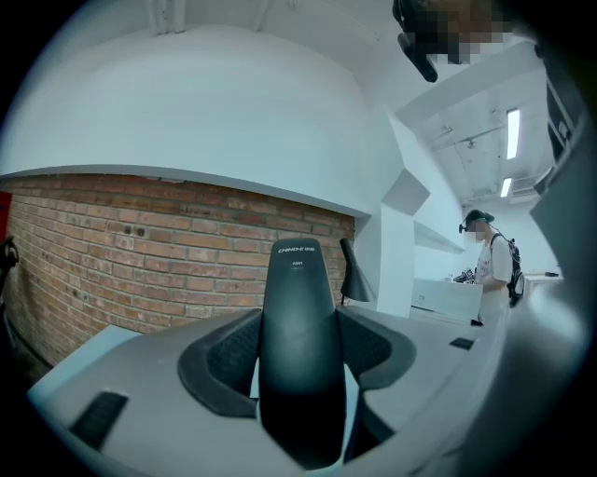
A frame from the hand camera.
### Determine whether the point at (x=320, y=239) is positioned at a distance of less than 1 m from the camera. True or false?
true

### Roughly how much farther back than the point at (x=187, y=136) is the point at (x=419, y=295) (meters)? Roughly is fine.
Something like 0.56 m.

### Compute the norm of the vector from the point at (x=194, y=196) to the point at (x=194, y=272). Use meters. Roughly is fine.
Roughly 0.31 m.

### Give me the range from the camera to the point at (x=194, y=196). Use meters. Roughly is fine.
Depth: 0.50 m.

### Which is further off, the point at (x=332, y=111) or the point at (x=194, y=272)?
The point at (x=332, y=111).

